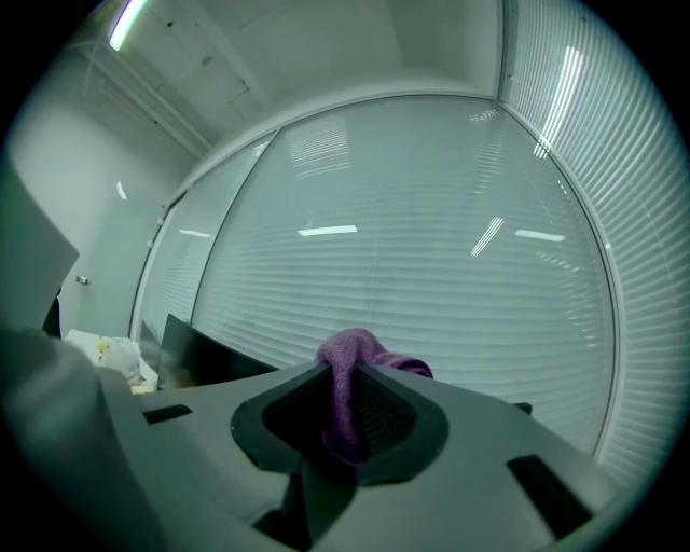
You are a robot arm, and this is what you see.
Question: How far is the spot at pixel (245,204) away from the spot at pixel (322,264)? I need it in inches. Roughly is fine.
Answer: 19 inches.

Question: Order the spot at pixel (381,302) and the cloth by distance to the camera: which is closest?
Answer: The cloth.

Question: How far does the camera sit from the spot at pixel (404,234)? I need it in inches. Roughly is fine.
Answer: 13 inches.

